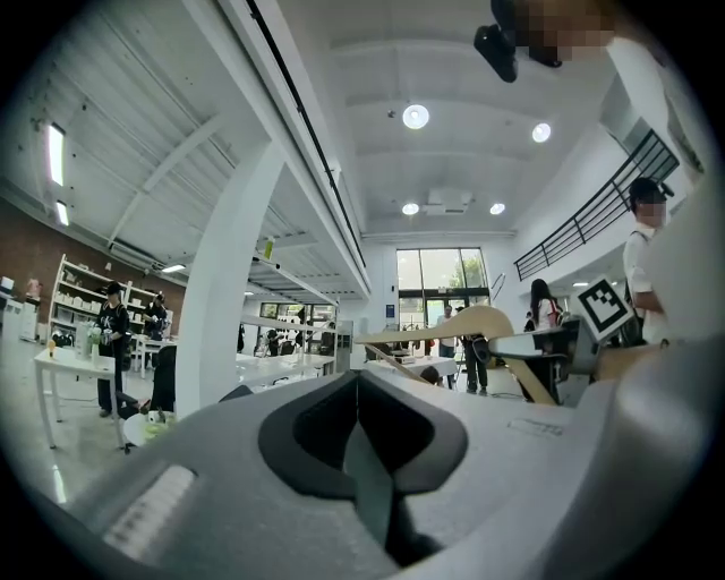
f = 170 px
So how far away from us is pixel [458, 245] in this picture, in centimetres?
607.9 cm
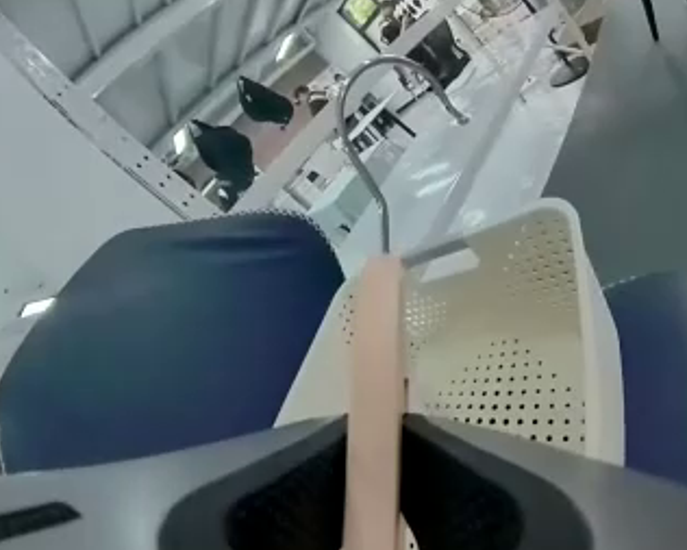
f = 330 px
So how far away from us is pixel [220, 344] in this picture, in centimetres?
35.4 cm
